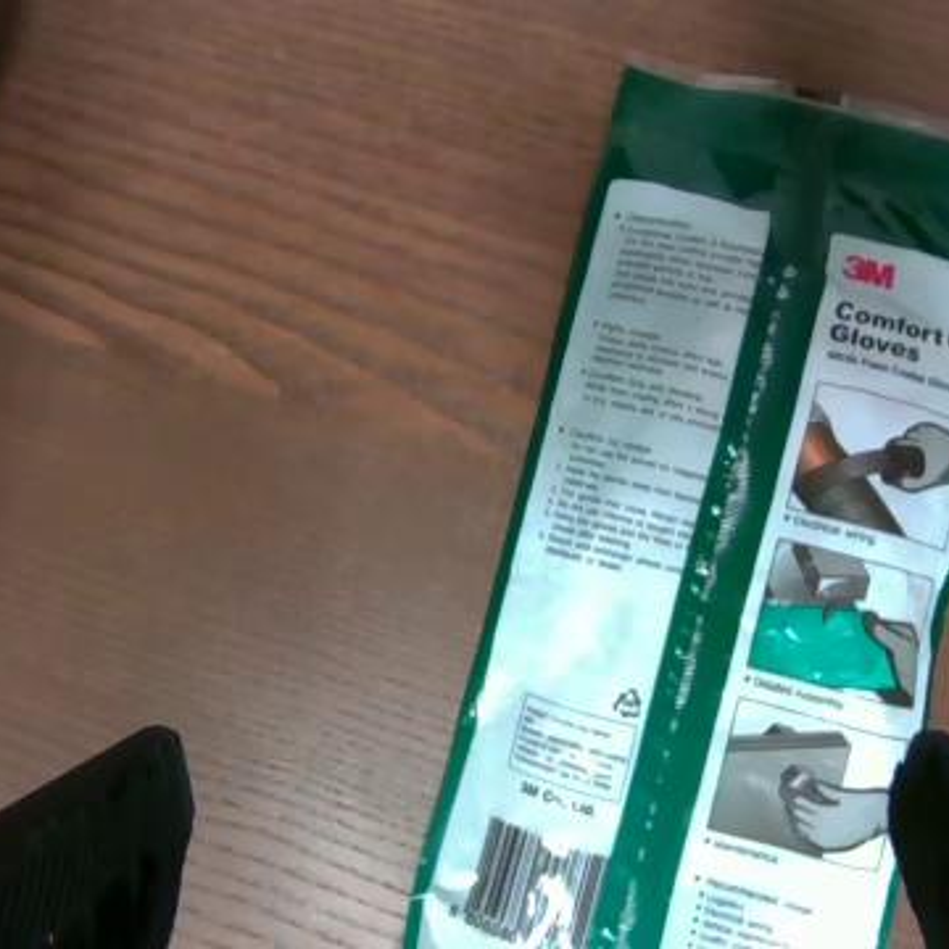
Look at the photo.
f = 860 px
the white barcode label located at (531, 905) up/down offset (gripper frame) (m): down by 0.15
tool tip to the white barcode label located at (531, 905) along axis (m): 0.09
